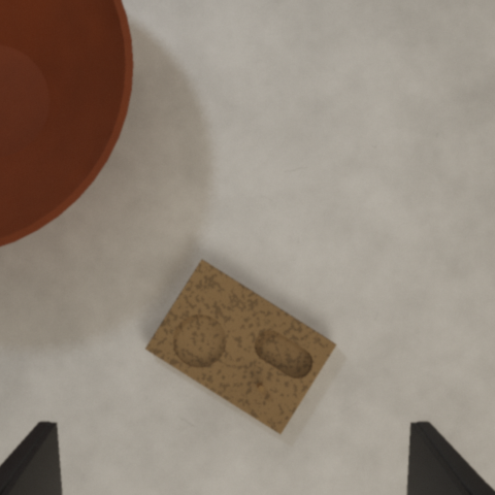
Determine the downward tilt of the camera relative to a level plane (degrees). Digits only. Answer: 85
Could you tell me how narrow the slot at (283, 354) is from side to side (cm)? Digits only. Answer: 2.1
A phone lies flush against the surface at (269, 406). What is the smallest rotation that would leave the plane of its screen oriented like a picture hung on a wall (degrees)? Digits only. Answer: 90
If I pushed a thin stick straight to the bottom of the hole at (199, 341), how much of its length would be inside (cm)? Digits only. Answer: 0.3
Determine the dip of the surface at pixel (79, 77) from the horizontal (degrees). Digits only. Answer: 40
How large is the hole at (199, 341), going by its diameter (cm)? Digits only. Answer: 3.6
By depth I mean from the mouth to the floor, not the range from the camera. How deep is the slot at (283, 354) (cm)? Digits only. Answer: 0.6
